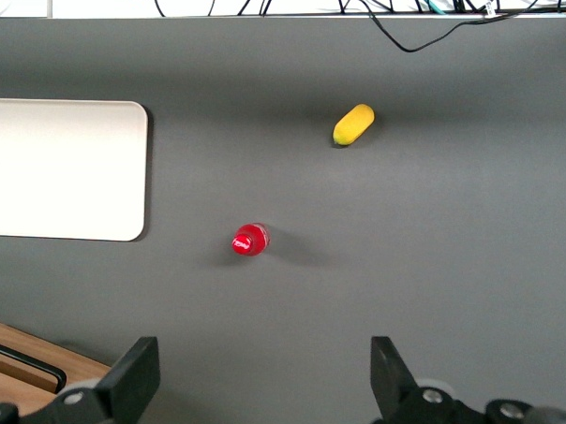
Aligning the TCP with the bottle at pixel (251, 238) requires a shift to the left.
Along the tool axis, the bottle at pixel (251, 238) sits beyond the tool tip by 36.3cm.
